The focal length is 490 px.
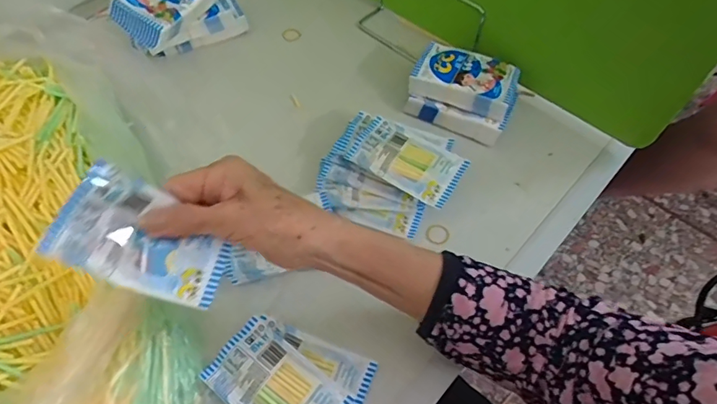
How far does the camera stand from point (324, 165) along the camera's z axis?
1.603 feet

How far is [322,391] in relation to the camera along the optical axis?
1.243ft

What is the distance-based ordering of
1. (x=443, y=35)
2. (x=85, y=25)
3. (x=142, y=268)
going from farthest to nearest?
(x=443, y=35), (x=85, y=25), (x=142, y=268)

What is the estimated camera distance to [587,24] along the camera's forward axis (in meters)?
0.420

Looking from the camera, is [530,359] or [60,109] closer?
[530,359]

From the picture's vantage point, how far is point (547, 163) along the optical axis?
1.706 ft

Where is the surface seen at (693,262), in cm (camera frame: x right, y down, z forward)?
(69.5, 12.5, 102.1)

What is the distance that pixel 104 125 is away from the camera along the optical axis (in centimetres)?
45.2

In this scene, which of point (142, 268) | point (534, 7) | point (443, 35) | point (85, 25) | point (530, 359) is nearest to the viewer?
point (142, 268)

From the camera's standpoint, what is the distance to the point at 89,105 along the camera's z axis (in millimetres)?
459

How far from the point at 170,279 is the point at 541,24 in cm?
39.8

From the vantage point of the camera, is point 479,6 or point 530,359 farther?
point 479,6

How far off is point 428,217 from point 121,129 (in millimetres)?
296

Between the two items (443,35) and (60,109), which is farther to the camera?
(443,35)

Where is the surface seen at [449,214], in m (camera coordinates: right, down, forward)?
(0.086, 0.012, 0.469)

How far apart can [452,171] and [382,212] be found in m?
0.077

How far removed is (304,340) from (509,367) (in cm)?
16.2

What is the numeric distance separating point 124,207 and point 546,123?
1.424ft

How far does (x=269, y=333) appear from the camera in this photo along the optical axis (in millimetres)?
398

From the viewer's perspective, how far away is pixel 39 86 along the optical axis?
18.83 inches

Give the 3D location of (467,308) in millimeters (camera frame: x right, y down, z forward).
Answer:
(76, 74, 343)

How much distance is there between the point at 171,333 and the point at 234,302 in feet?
0.198

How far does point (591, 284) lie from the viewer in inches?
39.35
